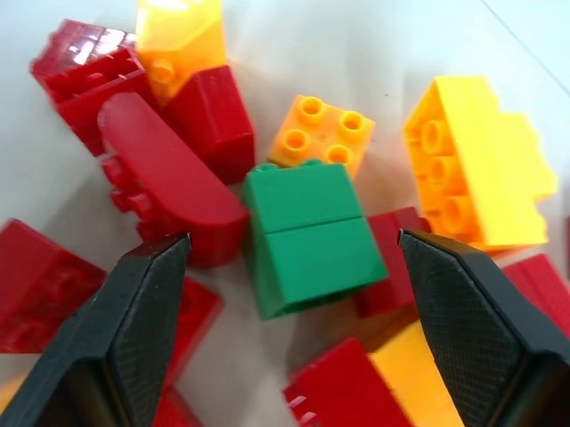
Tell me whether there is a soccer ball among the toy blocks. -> No, there is no soccer ball among the blocks.
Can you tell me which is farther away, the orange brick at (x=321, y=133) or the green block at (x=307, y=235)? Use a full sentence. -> Comparing the orange brick at (x=321, y=133) with the green block at (x=307, y=235), the object at greater depth is the orange brick.
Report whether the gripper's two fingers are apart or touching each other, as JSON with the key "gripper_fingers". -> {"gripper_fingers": "apart"}
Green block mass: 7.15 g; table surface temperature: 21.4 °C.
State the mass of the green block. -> 7.15 g
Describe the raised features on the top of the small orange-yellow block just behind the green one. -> Round raised studs
